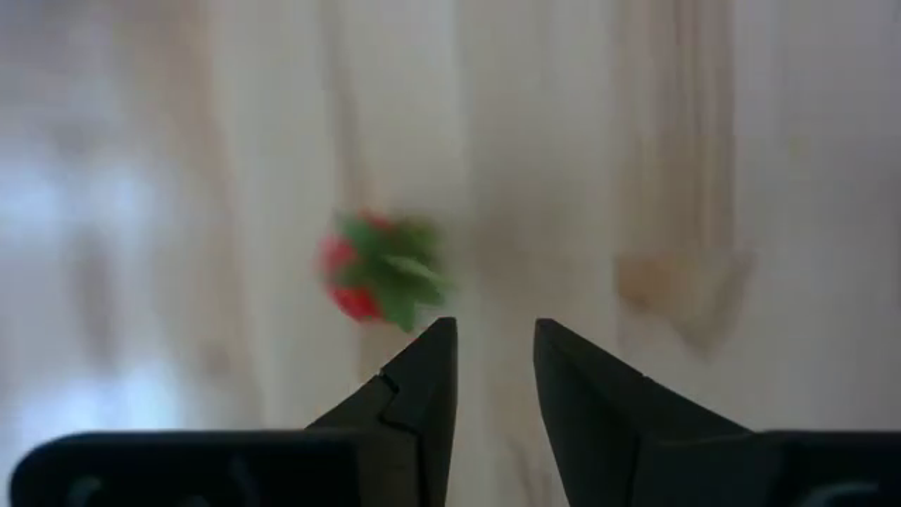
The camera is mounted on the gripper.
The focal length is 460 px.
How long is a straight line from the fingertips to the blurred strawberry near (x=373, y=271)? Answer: 9.4 centimeters
